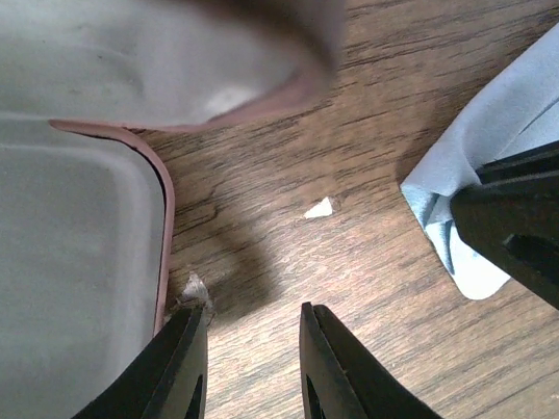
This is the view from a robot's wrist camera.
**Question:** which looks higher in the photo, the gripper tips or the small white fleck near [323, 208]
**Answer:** the small white fleck near [323, 208]

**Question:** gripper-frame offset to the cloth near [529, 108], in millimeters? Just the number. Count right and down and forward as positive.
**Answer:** (78, -42, 40)

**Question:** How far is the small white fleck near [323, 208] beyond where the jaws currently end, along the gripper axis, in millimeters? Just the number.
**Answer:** 22

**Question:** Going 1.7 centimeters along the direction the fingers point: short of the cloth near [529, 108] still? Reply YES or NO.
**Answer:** YES

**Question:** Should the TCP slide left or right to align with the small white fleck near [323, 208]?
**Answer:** right

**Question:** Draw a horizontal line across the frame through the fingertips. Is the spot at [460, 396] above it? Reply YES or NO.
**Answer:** NO

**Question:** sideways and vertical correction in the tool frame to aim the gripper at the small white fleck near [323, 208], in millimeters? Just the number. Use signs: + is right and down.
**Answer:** (18, -20)

